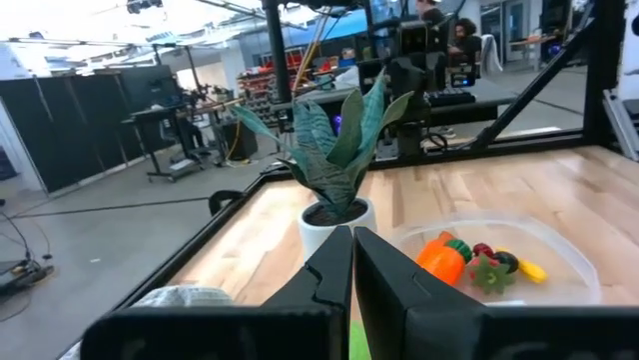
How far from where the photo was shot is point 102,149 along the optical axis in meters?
4.075

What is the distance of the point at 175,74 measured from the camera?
3884mm

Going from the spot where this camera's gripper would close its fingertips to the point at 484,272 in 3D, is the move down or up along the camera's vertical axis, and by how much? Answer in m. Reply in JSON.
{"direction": "down", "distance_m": 0.073}

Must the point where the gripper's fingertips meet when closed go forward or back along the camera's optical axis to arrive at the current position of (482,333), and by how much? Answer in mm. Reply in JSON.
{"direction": "back", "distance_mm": 74}

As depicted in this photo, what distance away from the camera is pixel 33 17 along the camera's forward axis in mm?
3810

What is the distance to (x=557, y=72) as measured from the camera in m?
0.614

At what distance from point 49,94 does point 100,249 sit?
2.392 metres

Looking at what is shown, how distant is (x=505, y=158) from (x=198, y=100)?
3.964 metres

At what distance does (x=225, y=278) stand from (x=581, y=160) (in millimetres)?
627

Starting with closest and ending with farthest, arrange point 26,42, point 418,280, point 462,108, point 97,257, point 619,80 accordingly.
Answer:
point 418,280 → point 619,80 → point 462,108 → point 97,257 → point 26,42

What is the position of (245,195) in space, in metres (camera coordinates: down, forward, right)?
(0.027, 0.704, -0.168)

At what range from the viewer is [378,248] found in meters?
0.086

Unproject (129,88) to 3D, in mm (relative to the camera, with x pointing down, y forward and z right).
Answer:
(-1030, 3497, -2107)

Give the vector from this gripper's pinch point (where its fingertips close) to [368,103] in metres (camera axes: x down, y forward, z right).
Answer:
(-0.109, 0.255, 0.042)

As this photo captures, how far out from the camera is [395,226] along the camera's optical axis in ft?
1.580

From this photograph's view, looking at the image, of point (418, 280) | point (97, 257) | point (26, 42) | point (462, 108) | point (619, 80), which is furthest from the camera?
point (26, 42)

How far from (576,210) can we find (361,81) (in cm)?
36.8

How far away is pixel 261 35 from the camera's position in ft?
14.722

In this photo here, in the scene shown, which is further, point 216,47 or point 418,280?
point 216,47

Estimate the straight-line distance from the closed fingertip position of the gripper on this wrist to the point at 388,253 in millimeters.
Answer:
28

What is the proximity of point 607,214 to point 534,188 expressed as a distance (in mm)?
110

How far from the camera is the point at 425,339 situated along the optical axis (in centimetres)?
4.9

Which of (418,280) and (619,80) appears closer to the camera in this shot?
(418,280)

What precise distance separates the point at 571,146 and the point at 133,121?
3953 millimetres

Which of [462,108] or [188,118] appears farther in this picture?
[188,118]

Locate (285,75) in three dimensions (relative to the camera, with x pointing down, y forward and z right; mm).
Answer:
(-355, 1067, -123)

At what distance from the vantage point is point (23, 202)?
149.00 inches
